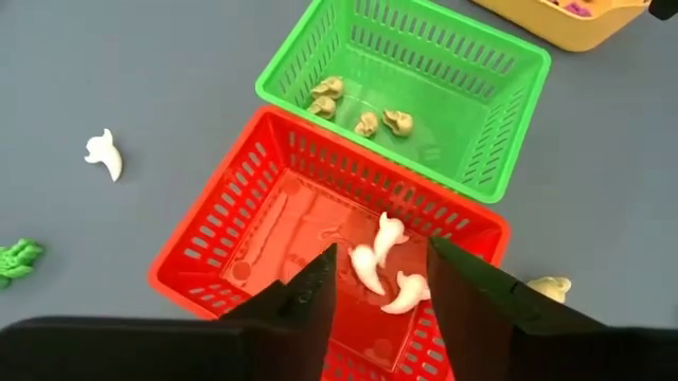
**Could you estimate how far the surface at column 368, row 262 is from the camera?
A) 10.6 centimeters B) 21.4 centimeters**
B

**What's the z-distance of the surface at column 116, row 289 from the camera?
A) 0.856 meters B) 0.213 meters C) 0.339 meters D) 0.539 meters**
B

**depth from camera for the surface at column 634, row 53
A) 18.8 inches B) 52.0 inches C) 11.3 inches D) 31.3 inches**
C

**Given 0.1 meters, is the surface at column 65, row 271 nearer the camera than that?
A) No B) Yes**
A

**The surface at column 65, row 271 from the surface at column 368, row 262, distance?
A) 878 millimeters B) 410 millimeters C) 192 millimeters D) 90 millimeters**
C

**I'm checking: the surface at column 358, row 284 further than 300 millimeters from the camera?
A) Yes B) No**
B

